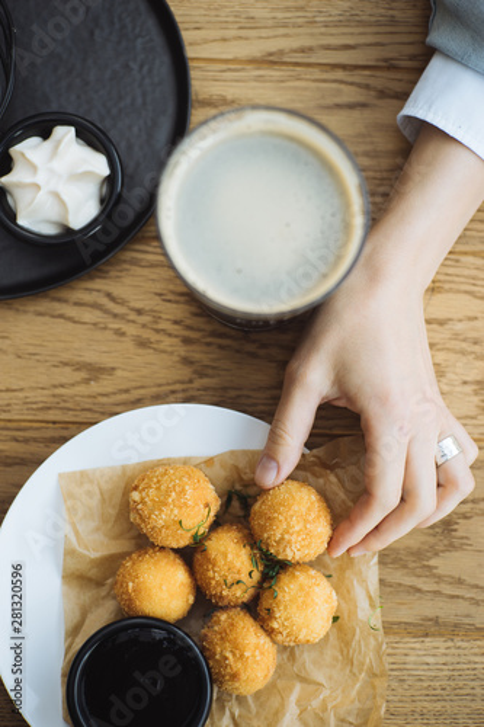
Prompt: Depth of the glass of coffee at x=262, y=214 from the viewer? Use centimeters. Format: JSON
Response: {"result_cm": 39.9}

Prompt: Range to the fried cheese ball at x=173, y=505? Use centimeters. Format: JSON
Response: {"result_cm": 42.7}

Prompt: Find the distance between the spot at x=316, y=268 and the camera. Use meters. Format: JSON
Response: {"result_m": 0.402}

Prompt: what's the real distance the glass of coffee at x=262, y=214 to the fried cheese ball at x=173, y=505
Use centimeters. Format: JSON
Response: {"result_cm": 13.0}

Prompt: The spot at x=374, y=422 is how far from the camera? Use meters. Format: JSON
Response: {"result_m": 0.429}

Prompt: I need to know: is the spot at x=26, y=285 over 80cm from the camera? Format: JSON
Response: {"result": false}

